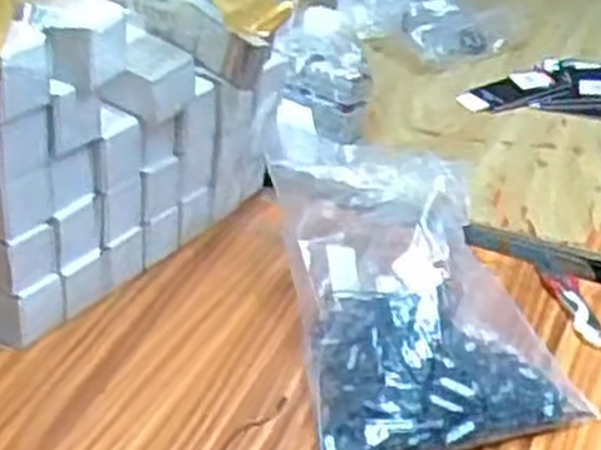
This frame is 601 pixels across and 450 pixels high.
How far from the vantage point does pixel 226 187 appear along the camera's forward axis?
2.639ft

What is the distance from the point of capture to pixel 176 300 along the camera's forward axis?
2.378ft

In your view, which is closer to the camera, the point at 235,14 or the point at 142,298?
the point at 235,14

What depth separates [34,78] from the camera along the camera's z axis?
1.909 ft

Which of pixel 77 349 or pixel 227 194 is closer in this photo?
pixel 77 349

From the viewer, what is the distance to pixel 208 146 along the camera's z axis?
2.478 ft

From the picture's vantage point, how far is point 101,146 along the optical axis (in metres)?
0.662

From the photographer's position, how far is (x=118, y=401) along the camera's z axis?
642 millimetres

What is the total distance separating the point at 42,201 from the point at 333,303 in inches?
8.42

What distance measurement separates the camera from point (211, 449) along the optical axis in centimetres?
61.3

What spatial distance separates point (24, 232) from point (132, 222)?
0.332 ft

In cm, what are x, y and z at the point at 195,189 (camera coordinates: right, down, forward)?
(-8.1, -2.7, 76.3)

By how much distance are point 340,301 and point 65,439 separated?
21.4cm

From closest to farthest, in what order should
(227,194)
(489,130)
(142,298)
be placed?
(142,298)
(227,194)
(489,130)

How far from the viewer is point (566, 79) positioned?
1113mm

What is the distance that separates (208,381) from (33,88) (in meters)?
0.222

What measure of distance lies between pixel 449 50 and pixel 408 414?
25.12 inches

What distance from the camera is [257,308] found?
0.719 metres

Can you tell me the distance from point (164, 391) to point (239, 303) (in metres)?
0.099

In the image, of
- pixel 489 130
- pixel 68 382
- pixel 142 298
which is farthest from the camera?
pixel 489 130

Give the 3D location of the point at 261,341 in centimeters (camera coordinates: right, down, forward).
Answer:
(-2.7, 8.2, 69.2)

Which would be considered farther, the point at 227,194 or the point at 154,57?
the point at 227,194

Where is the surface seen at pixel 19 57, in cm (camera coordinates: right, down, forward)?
(-15.9, -9.5, 56.6)
